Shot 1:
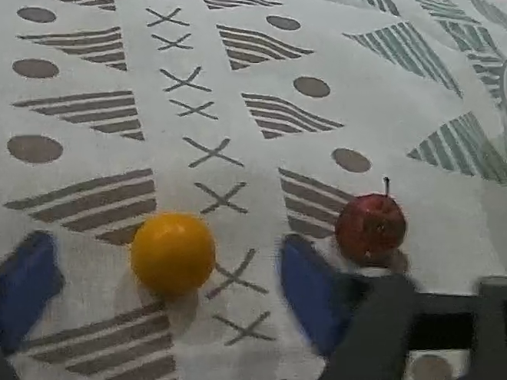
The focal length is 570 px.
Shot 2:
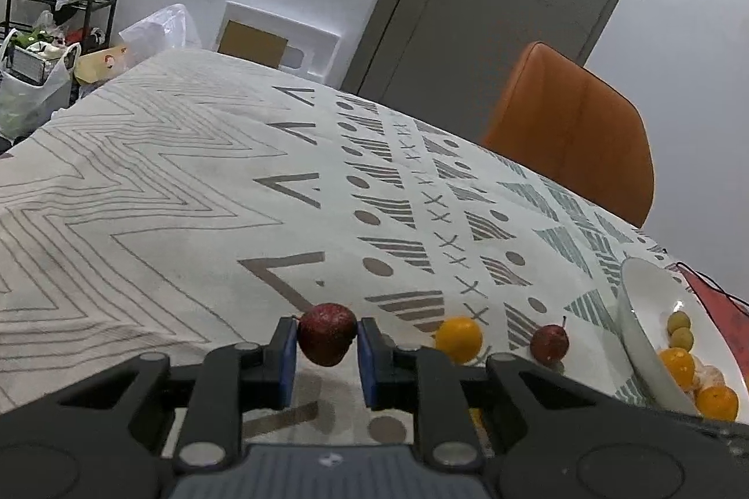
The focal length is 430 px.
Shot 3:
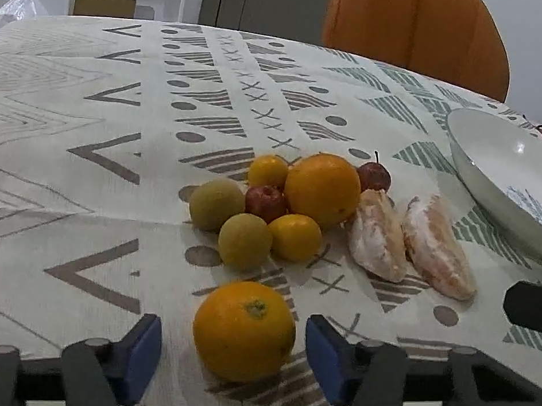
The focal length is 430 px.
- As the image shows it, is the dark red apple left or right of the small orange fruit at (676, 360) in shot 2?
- left
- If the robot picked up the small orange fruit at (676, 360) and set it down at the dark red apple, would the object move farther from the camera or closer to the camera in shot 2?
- closer
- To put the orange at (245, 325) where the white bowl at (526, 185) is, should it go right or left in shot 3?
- right
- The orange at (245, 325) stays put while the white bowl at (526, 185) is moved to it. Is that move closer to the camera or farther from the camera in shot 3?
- closer
